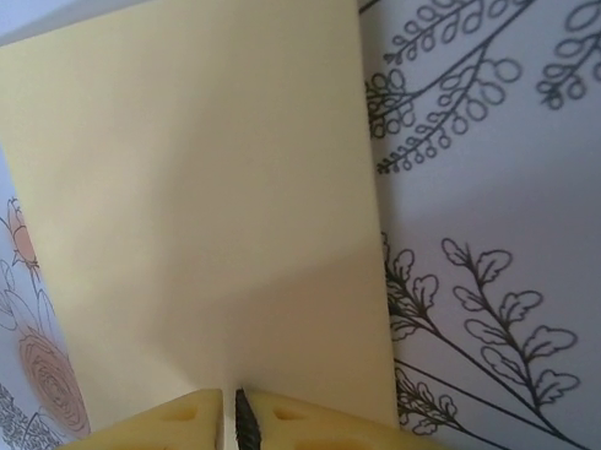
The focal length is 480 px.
tip-to-paper at [183, 133] offset: Left by 9 millimeters / up by 53 millimeters / forward by 4 millimeters.
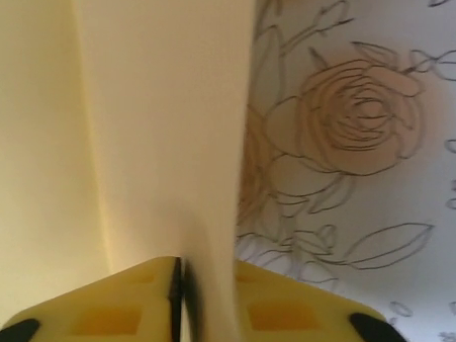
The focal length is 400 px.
tip-to-paper at [373, 193] offset: Right by 40 millimeters / up by 20 millimeters / forward by 5 millimeters.
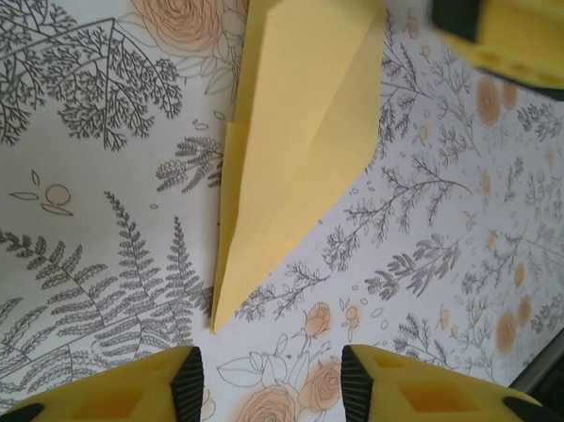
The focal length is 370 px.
tip-to-yellow paper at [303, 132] offset: Right by 15 millimeters / up by 37 millimeters / forward by 101 millimeters.
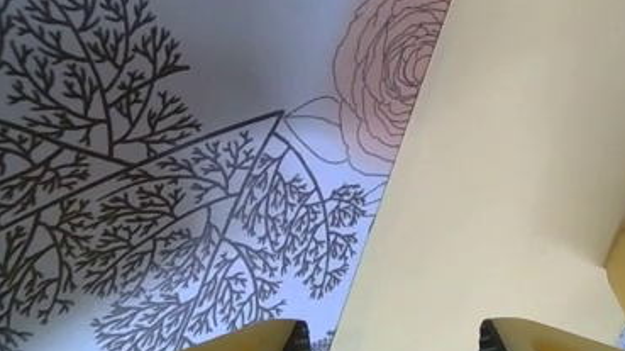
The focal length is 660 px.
tip-to-drawn rose at [383, 53] offset: Left by 2 millimeters / up by 31 millimeters / forward by 35 millimeters.
